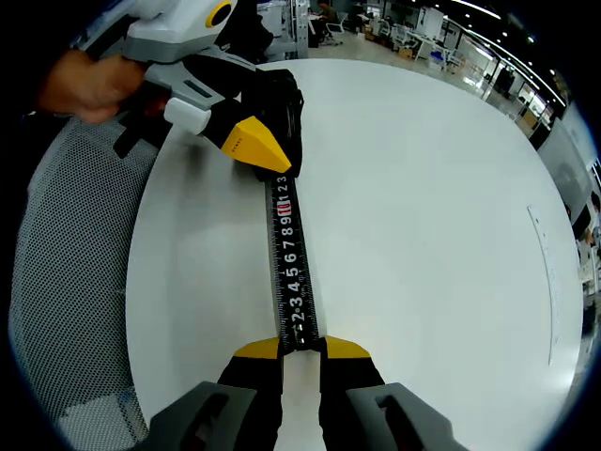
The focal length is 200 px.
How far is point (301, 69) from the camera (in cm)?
28.3
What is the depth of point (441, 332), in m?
0.119
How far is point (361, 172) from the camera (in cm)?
17.0
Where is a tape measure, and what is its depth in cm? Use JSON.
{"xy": [299, 334], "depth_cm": 10.6}
